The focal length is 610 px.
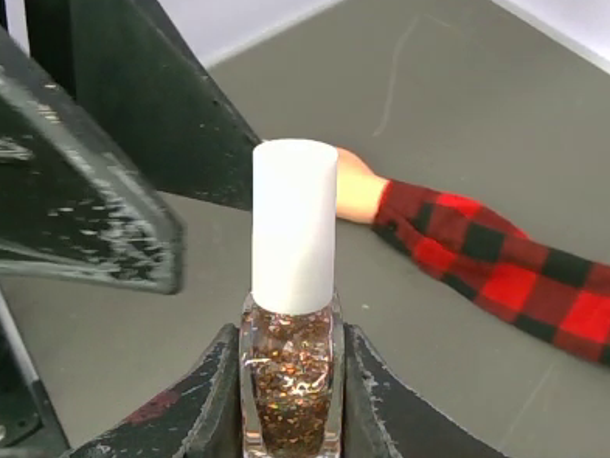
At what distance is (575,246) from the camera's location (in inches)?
22.90

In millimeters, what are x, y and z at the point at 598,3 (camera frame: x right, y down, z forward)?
(347, -266, 721)

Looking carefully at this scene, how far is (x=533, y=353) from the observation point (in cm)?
52.1

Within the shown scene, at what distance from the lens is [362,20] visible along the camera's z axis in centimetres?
82.6

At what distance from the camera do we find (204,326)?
0.572 metres

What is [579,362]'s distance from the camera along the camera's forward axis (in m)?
0.510

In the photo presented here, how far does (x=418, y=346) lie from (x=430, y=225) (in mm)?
111

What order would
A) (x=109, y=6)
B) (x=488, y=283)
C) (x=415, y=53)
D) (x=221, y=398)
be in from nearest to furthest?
1. (x=221, y=398)
2. (x=109, y=6)
3. (x=488, y=283)
4. (x=415, y=53)

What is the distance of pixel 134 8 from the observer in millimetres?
155

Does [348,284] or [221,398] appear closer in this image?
[221,398]

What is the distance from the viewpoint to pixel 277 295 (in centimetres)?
11.4

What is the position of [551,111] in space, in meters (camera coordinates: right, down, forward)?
(0.281, -0.134, 0.692)

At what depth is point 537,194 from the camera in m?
0.623

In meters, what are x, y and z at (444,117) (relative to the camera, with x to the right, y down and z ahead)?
(0.161, -0.128, 0.703)

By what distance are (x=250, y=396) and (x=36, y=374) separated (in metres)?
0.515

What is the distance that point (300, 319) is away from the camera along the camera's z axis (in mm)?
115

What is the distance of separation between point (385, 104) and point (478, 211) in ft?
0.719

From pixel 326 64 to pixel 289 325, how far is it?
704mm

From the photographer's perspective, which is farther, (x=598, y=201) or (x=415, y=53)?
(x=415, y=53)

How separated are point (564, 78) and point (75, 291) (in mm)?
601

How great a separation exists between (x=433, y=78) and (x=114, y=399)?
51.2cm

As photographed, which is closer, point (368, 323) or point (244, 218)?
point (368, 323)

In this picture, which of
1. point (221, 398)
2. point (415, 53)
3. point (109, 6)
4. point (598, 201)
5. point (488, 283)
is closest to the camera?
point (221, 398)
